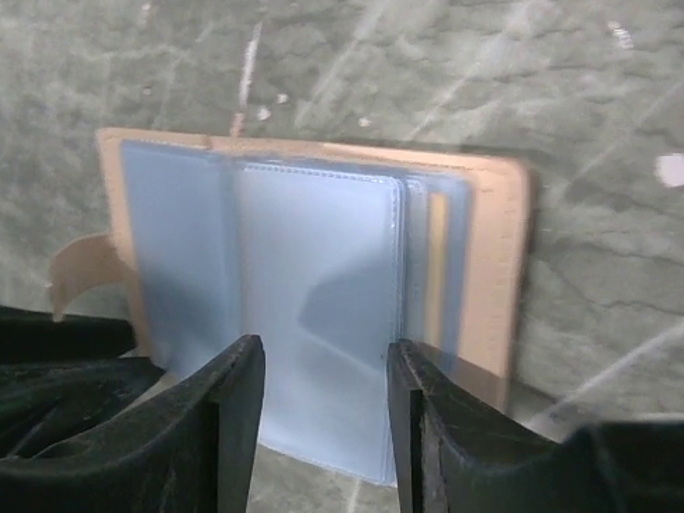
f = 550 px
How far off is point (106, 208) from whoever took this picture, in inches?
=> 9
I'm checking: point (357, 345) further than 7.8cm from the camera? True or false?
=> true
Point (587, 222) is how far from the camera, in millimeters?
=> 126
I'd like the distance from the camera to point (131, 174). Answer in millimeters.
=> 201
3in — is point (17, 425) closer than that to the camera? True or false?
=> false
